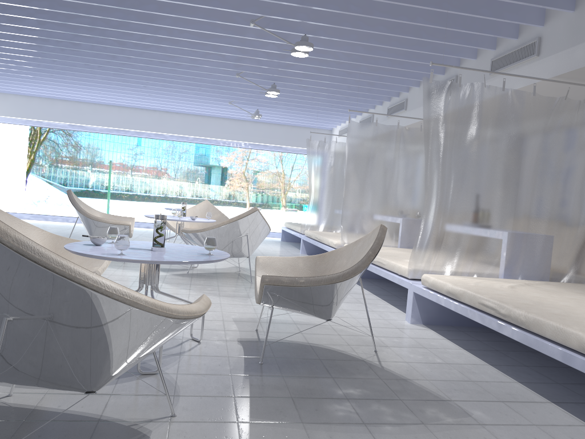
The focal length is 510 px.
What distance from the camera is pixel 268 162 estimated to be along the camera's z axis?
41.5 ft

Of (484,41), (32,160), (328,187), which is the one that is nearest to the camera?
(484,41)

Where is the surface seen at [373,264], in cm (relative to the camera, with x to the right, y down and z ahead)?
(79, 44, 494)

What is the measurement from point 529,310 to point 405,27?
3072 mm

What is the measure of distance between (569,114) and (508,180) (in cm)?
75

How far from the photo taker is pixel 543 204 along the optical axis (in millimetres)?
4048

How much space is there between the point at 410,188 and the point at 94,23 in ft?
13.0

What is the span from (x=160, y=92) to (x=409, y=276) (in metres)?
6.31

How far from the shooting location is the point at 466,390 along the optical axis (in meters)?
2.49

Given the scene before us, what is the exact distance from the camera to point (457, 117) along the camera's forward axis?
3.88m

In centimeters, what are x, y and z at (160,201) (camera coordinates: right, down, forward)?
(-320, -44, 1226)

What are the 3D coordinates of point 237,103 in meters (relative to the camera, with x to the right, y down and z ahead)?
(-0.96, -2.05, 8.94)

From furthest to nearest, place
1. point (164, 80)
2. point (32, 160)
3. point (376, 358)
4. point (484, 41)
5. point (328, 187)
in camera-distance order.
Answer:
point (32, 160)
point (328, 187)
point (164, 80)
point (484, 41)
point (376, 358)

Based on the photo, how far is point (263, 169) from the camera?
1265cm

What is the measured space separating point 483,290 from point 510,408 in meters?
0.94

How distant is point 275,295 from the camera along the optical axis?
8.43 feet

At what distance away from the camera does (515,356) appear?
3.18 meters

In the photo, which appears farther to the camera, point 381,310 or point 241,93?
point 241,93

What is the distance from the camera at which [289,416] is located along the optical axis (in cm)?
201

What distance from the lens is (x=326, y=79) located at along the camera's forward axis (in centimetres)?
671

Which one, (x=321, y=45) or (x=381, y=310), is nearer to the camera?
(x=381, y=310)

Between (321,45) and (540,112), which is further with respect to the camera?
(321,45)

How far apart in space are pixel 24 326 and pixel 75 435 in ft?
1.76
